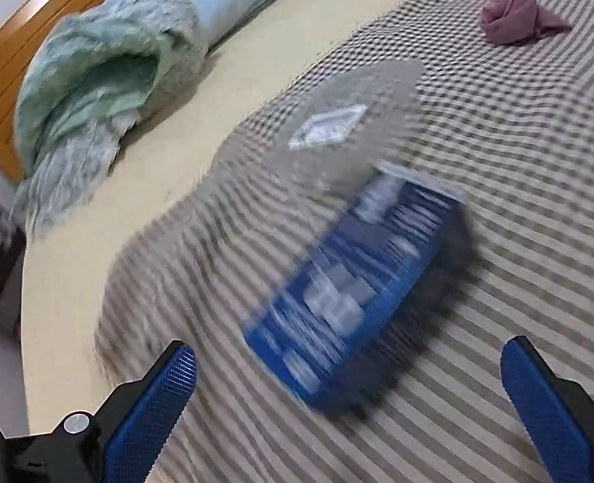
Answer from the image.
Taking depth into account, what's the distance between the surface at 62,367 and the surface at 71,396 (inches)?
2.4 in
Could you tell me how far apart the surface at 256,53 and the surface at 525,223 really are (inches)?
25.2 in
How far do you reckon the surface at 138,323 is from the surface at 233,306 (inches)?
3.5 in
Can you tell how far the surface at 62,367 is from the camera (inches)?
16.4 in
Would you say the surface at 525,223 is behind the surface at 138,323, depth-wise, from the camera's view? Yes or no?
no
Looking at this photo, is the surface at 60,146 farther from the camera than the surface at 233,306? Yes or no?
yes
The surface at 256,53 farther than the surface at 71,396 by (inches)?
12.4 in
